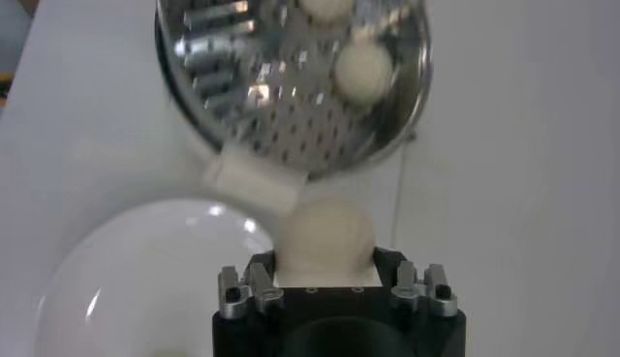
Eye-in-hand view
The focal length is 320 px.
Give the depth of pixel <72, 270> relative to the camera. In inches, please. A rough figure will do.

Estimated at 15 inches.

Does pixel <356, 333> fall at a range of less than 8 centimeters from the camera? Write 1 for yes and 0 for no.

0

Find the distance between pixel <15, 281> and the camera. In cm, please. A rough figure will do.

It's roughly 37 centimeters from the lens.

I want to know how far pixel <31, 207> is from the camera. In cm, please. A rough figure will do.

Looks like 38 centimeters.

